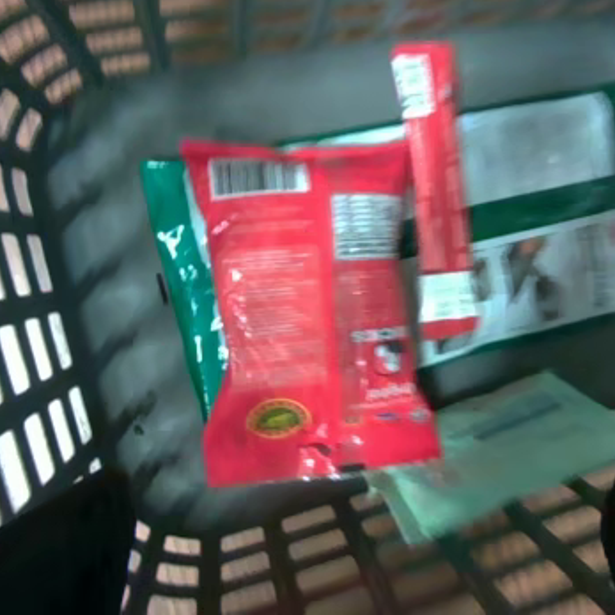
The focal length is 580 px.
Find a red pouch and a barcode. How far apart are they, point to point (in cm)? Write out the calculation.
Red pouch: pixel (321, 413), depth ≈ 27.0 cm
Barcode: pixel (243, 178), depth ≈ 25.9 cm
Gap in the image plane ≈ 11.3 cm
Depth gap = 27.0 - 25.9 = 1.1 cm
Distance = sqrt(gap in the image plane^2 + depth gap^2) = sqrt(11.3^2 + 1.1^2) = 11.4 cm
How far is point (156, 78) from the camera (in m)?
0.276
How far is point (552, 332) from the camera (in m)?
0.337
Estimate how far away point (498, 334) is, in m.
0.327
